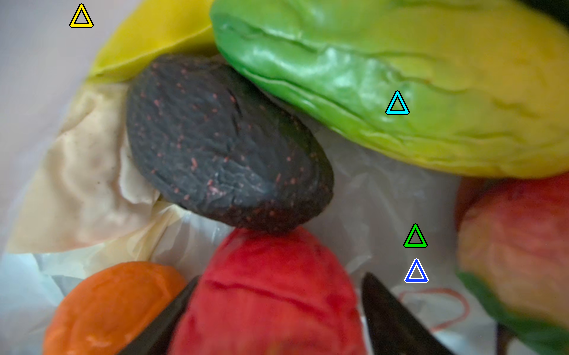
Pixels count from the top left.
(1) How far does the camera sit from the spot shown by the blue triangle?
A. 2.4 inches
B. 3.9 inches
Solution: B.
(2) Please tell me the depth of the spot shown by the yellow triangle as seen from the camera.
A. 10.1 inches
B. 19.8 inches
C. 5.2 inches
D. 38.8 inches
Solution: C.
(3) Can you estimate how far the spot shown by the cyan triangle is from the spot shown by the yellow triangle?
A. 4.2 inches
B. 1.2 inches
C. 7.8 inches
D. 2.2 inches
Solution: C.
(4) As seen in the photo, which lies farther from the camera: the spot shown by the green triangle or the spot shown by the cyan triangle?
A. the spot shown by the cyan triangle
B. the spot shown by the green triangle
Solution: B.
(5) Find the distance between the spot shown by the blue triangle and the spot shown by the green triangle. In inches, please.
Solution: 0.7 inches
